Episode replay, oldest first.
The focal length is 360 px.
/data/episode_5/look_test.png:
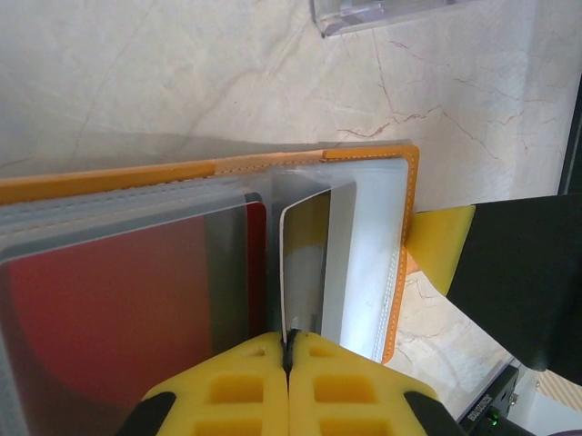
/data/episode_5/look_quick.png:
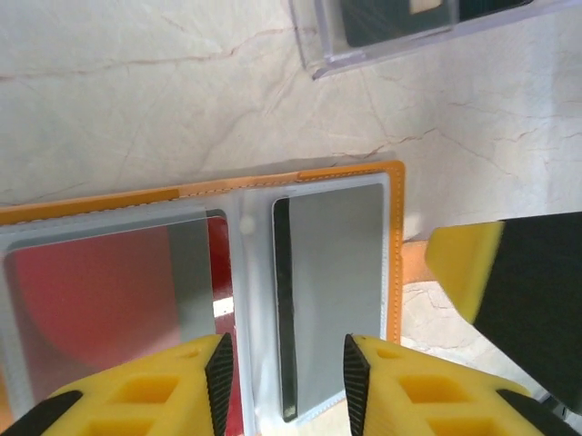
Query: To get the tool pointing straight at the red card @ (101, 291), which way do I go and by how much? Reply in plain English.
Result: Relative to where the gripper currently aims, the red card @ (101, 291) lies 4.8 centimetres to the left and 1.5 centimetres up.
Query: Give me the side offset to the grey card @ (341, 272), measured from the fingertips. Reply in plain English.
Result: Centering the tool tip on the grey card @ (341, 272) calls for a sideways translation of 2.1 centimetres to the right.
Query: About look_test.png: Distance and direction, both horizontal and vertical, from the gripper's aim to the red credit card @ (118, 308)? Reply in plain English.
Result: To center the red credit card @ (118, 308) on the tool axis, the gripper moves 3.8 centimetres to the left and 2.0 centimetres up.
